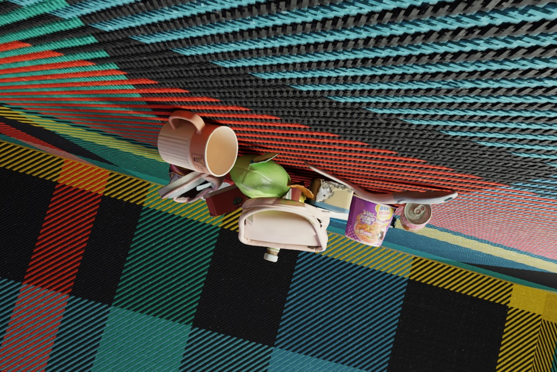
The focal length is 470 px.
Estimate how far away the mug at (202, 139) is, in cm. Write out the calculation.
Opposite edges: (159, 132), (237, 155)
Real size parallel to the image plane ≈ 13.3 cm
Size in pixels = √((237 − 159)² + (155 − 132)²) = 81 px
Distance from the camera = focal length × real size ÷ size in pixels = 470 × 13.3 ÷ 81 = 77.2 cm
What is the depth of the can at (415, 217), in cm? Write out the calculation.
Opposite edges: (400, 216), (431, 216)
Real size parallel to the image plane ≈ 6.6 cm
Size in pixels = 431 − 400 = 31 px
Distance from the camera = focal length × real size ÷ size in pixels = 470 × 6.6 ÷ 31 = 100.1 cm
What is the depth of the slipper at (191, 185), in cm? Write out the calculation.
Opposite edges: (160, 197), (223, 177)
Real size parallel to the image plane ≈ 14.1 cm
Size in pixels = √((223 − 160)² + (197 − 177)²) = 66 px
Distance from the camera = focal length × real size ÷ size in pixels = 470 × 14.1 ÷ 66 = 100.4 cm
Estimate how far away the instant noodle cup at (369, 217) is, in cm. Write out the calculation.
Opposite edges: (349, 209), (392, 222)
Real size parallel to the image plane ≈ 9.9 cm
Size in pixels = √((392 − 349)² + (222 − 209)²) = 45 px
Distance from the camera = focal length × real size ÷ size in pixels = 470 × 9.9 ÷ 45 = 103.4 cm
